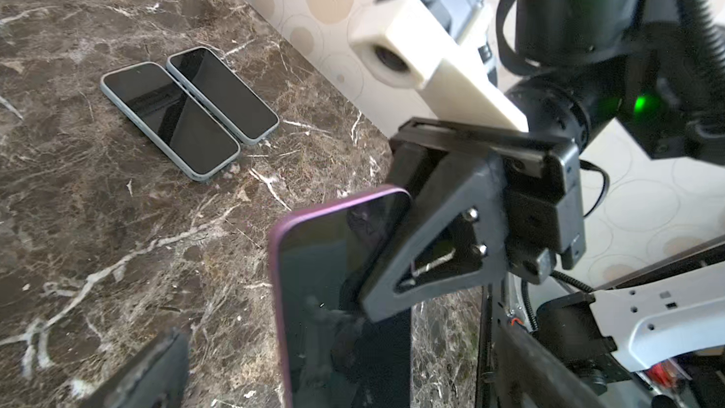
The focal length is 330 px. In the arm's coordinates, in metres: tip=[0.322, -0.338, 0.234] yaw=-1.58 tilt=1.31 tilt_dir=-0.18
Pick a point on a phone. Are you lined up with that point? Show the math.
Phone: pixel (313, 259)
Where the gripper would land if lowered straight down: below the image
Error right in the image ≈ 0.002 m
Error up in the image ≈ 0.036 m
Image right, in the arm's axes = (cos(yaw), sin(yaw)) = (cos(-1.58), sin(-1.58)) = (-0.009, -1.000)
Image up, in the arm's axes = (-sin(yaw), cos(yaw)) = (1.000, -0.009)
Move = error right × image right + error up × image up = 0.002 × (-0.009, -1.000) + 0.036 × (1.000, -0.009) = (0.036, -0.002) m
Target = tip + move = (0.322, -0.338) + (0.036, -0.002) = (0.358, -0.340) m
Distance to move = √(0.036² + (-0.002)²) = 0.036 m
Lined up (within 0.02 m)? 0.036 ≥ 0.02, so no
